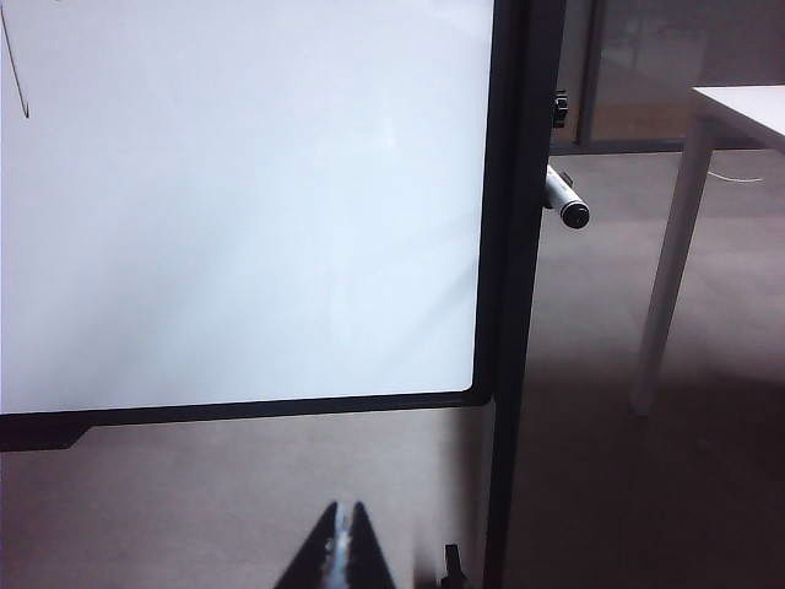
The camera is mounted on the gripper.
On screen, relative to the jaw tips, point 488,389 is higher.
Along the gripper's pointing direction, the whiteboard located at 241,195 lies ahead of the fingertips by 10.8in.
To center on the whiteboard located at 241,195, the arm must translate left.
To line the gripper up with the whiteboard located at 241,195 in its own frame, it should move 3.9in left and 2.1in down.
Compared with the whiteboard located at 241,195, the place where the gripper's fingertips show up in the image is lower.
